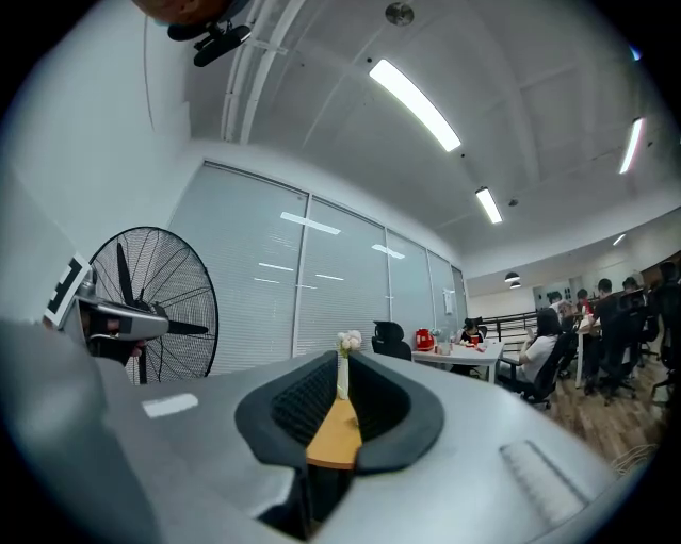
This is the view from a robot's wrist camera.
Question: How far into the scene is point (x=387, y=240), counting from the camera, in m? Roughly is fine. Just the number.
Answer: 2.1

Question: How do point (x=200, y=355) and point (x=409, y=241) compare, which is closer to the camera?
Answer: point (x=200, y=355)

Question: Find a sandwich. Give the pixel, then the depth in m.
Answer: sandwich not visible

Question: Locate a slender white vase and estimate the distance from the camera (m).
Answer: (x=342, y=377), 0.7 metres

